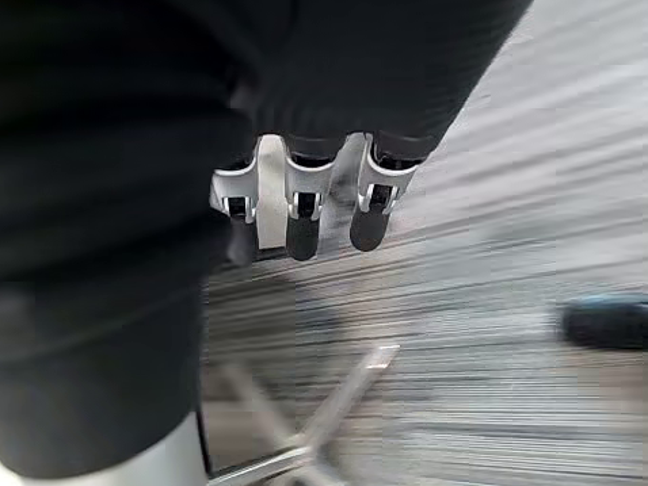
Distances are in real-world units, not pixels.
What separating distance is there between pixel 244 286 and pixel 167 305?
778mm

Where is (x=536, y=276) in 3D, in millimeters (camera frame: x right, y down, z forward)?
(275, 47, 566)

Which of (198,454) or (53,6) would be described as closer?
(53,6)

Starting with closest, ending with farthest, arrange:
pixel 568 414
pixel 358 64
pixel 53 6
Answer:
1. pixel 53 6
2. pixel 358 64
3. pixel 568 414

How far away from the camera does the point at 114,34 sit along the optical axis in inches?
1.62

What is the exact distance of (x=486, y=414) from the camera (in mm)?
571

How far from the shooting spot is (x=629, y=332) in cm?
49.3

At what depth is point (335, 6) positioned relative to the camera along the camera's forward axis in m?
0.050

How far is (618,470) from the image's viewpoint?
1.626 ft

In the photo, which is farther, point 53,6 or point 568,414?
point 568,414

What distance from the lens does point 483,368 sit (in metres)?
0.582

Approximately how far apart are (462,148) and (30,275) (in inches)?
25.41

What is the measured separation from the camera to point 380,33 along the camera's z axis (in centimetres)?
5.4

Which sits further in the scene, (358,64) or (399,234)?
(399,234)

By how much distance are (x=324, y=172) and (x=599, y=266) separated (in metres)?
0.525

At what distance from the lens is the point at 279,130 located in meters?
0.072

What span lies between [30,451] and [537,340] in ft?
1.988

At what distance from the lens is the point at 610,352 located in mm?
518

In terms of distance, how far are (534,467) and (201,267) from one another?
627 millimetres

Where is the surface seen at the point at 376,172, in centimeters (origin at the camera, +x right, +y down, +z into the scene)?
(1.4, -2.0, 12.1)

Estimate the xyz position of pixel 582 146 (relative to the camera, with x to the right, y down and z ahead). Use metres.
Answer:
(0.318, -0.117, 0.556)

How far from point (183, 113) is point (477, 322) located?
60.4 centimetres

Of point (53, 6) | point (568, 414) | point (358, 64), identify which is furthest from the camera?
point (568, 414)
